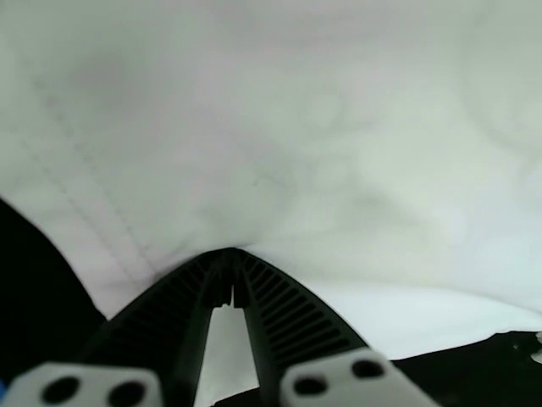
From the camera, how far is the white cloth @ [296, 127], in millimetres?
110 millimetres.
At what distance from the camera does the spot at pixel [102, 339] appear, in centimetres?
8.4 centimetres.
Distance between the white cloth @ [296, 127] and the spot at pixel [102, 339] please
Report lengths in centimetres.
7.2 centimetres.
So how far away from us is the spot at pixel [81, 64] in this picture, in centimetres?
9.8 centimetres.
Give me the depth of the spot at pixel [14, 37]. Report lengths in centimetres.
9.0 centimetres.
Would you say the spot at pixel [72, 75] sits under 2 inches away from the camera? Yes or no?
No.
